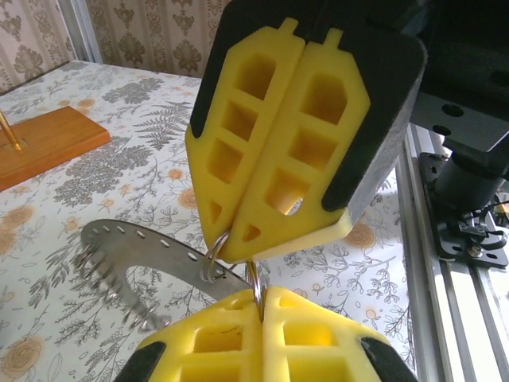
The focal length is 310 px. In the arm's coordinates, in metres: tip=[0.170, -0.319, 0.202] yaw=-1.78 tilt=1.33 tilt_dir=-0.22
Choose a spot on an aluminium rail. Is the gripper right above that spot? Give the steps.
Aluminium rail: pixel (449, 263)
Going straight down, the gripper lands at: (263, 304)
Error right in the picture: about 0.211 m
Error up in the picture: about 0.156 m
Picture right, in the arm's axes = (cos(yaw), sin(yaw)) = (cos(-1.78), sin(-1.78)) = (-0.208, -0.978)
Picture up, in the arm's axes = (-sin(yaw), cos(yaw)) = (0.978, -0.208)
Move = error right * picture right + error up * picture up = 0.211 * (-0.208, -0.978) + 0.156 * (0.978, -0.208) = (0.109, -0.239) m
New position = tip + move = (0.170, -0.319) + (0.109, -0.239) = (0.279, -0.558) m
Length of the move = sqrt(0.109^2 + (-0.239)^2) = 0.263 m
Lined up (within 0.02 m)? 0.263 >= 0.02, so no
